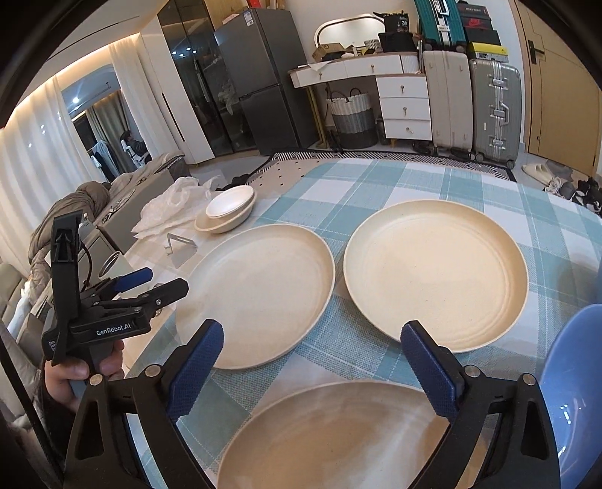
- Which is nearer in depth, the spot at 173,309 or the spot at 430,149?
- the spot at 173,309
- What distance is the spot at 403,178 from the camera at? No need to be exact.
- 16 inches
- Find the depth of the spot at 424,221. No need to be exact.
- 12 inches
- From this vantage point, how far off is the spot at 295,363? No need to be exact.
- 8 inches
- Depth of the spot at 488,384 from the viewer? No need to be exact.
- 2 inches
- Straight-line distance, the spot at 219,128 to the spot at 295,363? No need to be exact.
- 121 inches
